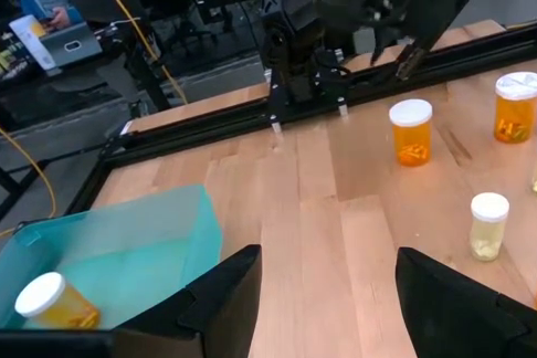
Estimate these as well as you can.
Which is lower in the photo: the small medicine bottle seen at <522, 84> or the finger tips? The finger tips.
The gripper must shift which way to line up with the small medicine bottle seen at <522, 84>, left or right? Right.
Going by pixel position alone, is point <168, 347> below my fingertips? Yes.
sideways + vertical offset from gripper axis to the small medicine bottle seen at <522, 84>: Right by 22.3 cm / up by 4.5 cm.
